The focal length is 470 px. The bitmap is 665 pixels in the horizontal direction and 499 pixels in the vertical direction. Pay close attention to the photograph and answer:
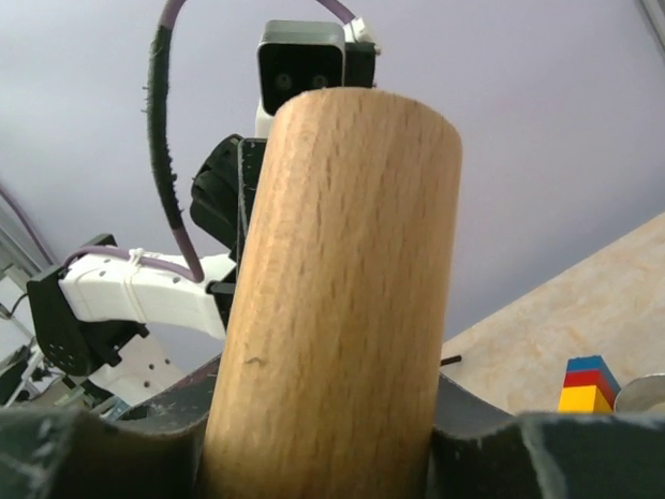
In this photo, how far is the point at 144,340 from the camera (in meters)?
0.500

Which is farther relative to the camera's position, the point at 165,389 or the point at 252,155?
the point at 165,389

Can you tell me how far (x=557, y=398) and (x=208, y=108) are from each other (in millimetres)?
615

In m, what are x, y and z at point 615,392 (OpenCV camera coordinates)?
(0.276, 0.139, 0.447)

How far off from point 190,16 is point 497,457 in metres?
0.750

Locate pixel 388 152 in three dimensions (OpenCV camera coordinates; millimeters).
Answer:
(9, -15, 74)

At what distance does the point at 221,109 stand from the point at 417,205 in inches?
27.15

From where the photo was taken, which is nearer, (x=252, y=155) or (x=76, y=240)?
(x=252, y=155)

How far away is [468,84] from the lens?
69.2 centimetres

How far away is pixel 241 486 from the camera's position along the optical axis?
63mm

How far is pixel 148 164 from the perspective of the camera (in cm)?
73.1

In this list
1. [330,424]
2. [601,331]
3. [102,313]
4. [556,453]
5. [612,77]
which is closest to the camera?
[556,453]

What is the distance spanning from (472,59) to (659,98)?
28.3 centimetres

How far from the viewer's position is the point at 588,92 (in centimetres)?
68.5

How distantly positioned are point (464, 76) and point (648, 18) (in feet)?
0.851

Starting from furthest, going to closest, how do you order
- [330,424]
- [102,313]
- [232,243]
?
[102,313] → [232,243] → [330,424]

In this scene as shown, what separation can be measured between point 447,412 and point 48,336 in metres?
0.496

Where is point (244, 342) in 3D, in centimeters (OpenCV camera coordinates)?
(-1.3, 1.4, 7.0)

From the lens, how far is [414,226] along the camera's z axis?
7.3cm

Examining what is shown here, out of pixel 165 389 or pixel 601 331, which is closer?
pixel 165 389

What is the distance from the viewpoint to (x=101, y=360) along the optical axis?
1.564ft

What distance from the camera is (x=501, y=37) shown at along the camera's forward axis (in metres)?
0.670

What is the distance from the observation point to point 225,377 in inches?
2.81
